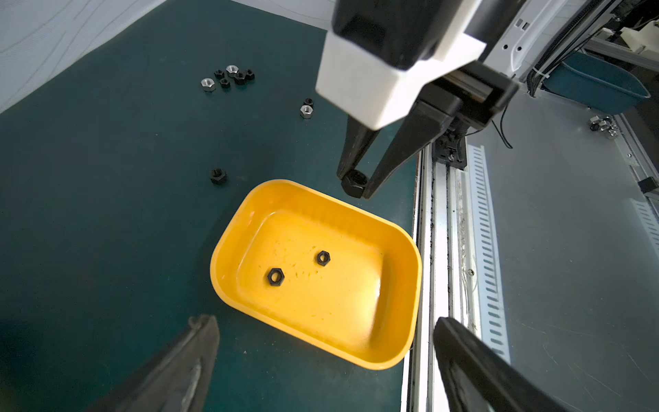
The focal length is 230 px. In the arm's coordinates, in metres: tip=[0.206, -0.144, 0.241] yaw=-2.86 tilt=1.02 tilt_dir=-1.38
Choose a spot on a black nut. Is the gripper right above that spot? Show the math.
Black nut: at (353, 183)
Spot straight below the gripper: (304, 341)
Offset right in the picture ≈ 0.028 m
Offset up in the picture ≈ 0.099 m
Picture right, in the arm's axes = (cos(yaw), sin(yaw)) = (cos(-2.86), sin(-2.86)) = (-0.961, -0.278)
Picture up, in the arm's axes = (-sin(yaw), cos(yaw)) = (0.278, -0.961)
Move = offset right · picture right + offset up · picture up = 0.028 · (-0.961, -0.278) + 0.099 · (0.278, -0.961) = (0.001, -0.103) m
New position = tip + move = (0.206, -0.144) + (0.001, -0.103) = (0.207, -0.247) m
Distance to move = √(0.001² + (-0.103)²) = 0.103 m
Lined up (within 0.02 m)? 0.103 ≥ 0.02, so no
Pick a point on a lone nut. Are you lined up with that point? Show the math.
Lone nut: at (217, 175)
Spot straight below the gripper: (304, 341)
Offset right in the picture ≈ -0.147 m
Offset up in the picture ≈ 0.222 m
Picture right, in the arm's axes = (cos(yaw), sin(yaw)) = (cos(-2.86), sin(-2.86)) = (-0.961, -0.278)
Picture up, in the arm's axes = (-sin(yaw), cos(yaw)) = (0.278, -0.961)
Move = offset right · picture right + offset up · picture up = -0.147 · (-0.961, -0.278) + 0.222 · (0.278, -0.961) = (0.203, -0.172) m
New position = tip + move = (0.206, -0.144) + (0.203, -0.172) = (0.409, -0.316) m
Distance to move = √(0.203² + (-0.172)²) = 0.266 m
Lined up (within 0.02 m)? 0.266 ≥ 0.02, so no
